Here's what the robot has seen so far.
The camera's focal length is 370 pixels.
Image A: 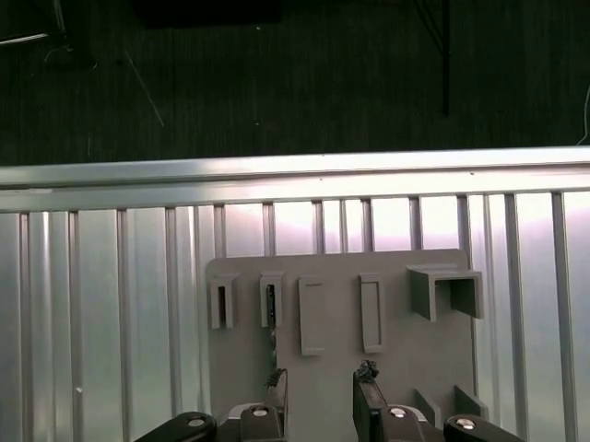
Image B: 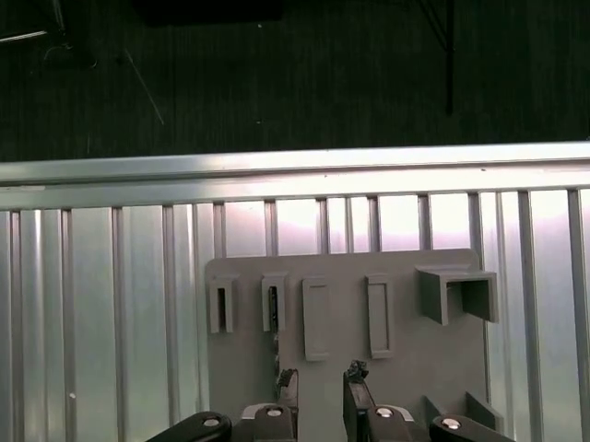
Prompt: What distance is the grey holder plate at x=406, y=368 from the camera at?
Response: about 27.3 cm

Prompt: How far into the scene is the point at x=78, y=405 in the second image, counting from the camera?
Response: about 27.6 cm

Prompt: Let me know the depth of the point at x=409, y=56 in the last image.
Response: about 111.3 cm

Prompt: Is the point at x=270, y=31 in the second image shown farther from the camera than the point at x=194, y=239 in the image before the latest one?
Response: yes

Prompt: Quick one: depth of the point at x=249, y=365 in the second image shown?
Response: about 27.2 cm

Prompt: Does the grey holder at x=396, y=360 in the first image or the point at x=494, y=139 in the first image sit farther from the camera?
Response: the point at x=494, y=139 in the first image

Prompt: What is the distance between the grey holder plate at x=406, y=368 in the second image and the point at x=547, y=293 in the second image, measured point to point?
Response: about 12.6 cm

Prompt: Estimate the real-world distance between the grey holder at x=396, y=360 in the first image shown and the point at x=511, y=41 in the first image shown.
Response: about 126.0 cm

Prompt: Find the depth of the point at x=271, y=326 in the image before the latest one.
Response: about 26.7 cm

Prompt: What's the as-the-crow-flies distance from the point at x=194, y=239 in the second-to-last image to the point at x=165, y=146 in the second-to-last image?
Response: about 89.8 cm

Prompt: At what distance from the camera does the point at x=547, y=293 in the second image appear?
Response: about 28.3 cm

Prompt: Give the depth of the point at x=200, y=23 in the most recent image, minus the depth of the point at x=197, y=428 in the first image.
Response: 100.0 cm

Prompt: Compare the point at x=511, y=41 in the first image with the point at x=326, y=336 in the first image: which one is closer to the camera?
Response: the point at x=326, y=336 in the first image

